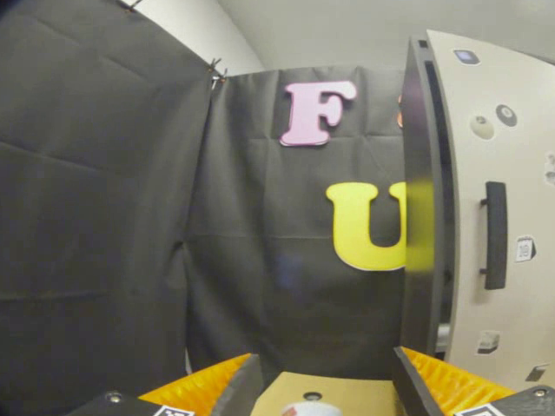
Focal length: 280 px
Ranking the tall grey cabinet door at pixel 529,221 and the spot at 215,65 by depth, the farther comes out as the spot at 215,65.
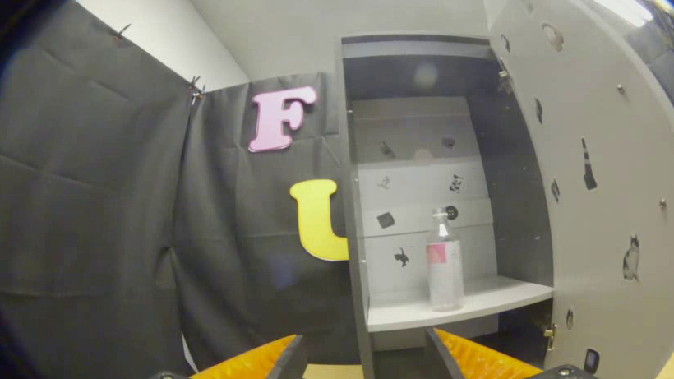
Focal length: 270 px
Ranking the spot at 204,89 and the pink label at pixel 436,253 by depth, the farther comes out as the spot at 204,89.
